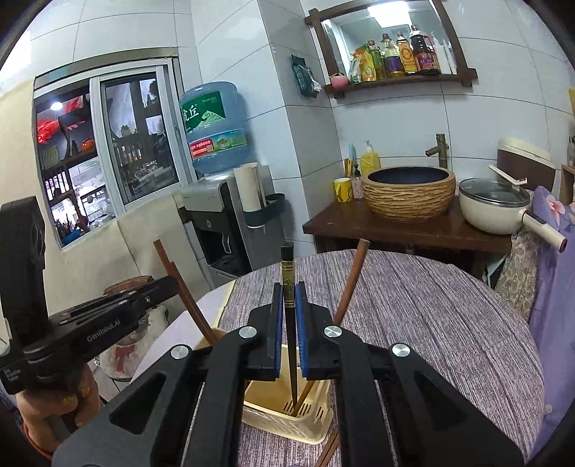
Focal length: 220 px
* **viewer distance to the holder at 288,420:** 12.9 cm
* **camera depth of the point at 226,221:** 81.6 cm
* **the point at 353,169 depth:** 104.2 cm
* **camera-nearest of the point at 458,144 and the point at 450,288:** the point at 450,288
